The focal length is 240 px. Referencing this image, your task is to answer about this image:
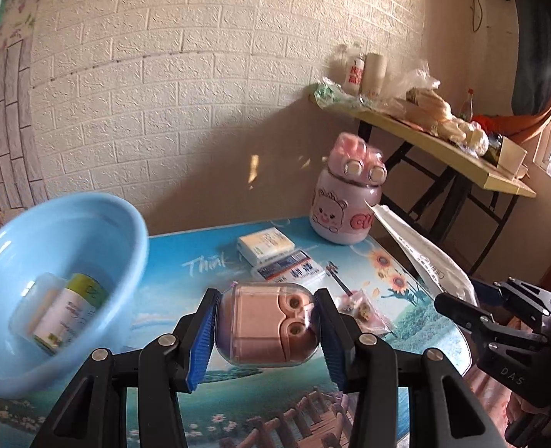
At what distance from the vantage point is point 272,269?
0.265 meters

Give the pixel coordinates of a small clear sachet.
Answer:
[362, 311]

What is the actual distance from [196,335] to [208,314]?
0.016 m

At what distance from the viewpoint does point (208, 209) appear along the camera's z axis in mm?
788

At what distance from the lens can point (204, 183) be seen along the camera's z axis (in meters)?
0.728

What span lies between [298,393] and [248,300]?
0.446 ft

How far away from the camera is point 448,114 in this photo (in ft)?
1.335

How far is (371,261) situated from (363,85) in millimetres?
623

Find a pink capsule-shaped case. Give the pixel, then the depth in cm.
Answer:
[266, 325], 9.3 cm

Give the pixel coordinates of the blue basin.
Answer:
[6, 357]

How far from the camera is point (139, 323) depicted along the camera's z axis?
0.200m

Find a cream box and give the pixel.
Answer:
(266, 244)

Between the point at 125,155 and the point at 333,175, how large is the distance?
1.943ft

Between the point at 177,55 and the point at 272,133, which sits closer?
the point at 177,55

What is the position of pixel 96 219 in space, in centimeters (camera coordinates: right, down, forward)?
(-21.2, -0.8, 22.3)

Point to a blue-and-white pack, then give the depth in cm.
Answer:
[291, 271], 26.6 cm

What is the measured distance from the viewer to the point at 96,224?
8.80 inches

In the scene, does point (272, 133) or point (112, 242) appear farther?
point (272, 133)

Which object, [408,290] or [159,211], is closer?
[408,290]

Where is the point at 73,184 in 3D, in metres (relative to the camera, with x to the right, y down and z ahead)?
(-0.636, -0.135, 0.541)

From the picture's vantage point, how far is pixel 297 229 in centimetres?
38.4

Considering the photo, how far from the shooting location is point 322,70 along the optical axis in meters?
0.630

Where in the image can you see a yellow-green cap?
(87, 289)
